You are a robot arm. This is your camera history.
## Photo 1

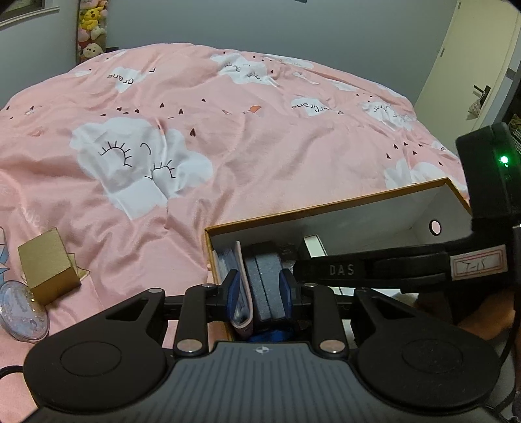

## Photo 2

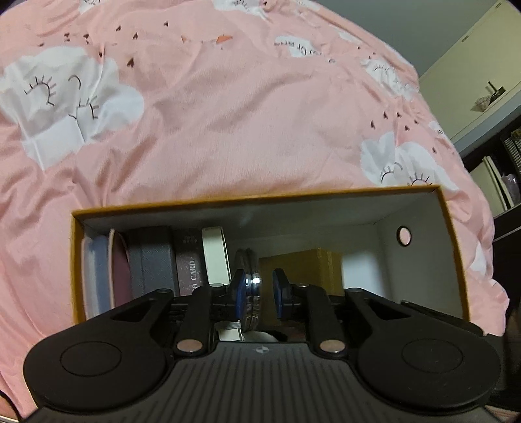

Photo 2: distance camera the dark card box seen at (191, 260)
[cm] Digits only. 17.3
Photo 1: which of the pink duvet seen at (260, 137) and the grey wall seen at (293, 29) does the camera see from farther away grey wall
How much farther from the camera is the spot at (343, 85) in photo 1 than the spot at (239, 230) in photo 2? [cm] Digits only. 75.5
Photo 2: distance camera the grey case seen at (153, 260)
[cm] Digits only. 15.5
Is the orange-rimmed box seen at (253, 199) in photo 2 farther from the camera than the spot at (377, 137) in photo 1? No
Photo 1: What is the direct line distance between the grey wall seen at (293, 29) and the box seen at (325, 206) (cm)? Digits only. 201.5
